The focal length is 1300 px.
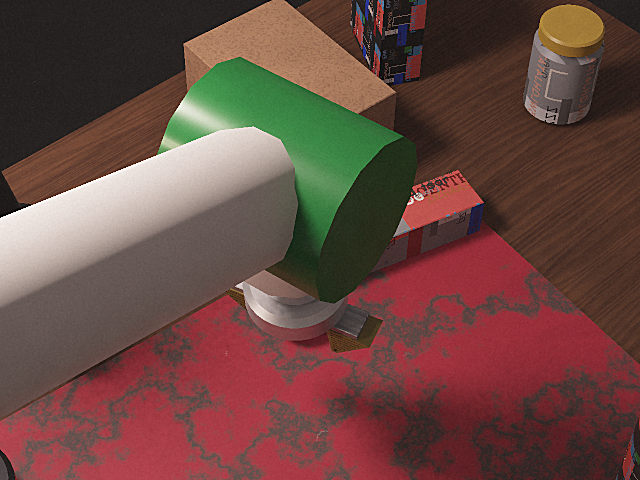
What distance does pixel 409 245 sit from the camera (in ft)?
3.43

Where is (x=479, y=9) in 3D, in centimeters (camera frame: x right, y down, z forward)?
(15.6, -22.6, 127.2)

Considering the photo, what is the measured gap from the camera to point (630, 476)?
33.95 inches

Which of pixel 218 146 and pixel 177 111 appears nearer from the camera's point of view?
pixel 218 146

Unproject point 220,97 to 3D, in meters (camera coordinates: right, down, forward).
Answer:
(-0.054, -0.078, 0.707)

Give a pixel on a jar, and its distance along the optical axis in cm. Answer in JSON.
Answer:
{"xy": [564, 64], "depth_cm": 110.7}

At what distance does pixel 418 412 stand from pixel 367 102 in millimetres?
262

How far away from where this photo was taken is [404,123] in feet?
3.83

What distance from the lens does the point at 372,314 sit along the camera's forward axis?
1022mm

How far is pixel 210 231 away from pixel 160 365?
384 millimetres

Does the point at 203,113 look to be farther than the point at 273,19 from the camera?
No

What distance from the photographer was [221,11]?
8.284ft

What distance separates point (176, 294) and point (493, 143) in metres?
0.60

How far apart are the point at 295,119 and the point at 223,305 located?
355mm

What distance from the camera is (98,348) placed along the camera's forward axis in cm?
56.9

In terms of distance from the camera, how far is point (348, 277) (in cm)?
73.1

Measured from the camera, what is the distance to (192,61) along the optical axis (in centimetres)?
110.8

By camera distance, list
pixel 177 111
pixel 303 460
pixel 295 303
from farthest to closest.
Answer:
pixel 303 460, pixel 295 303, pixel 177 111
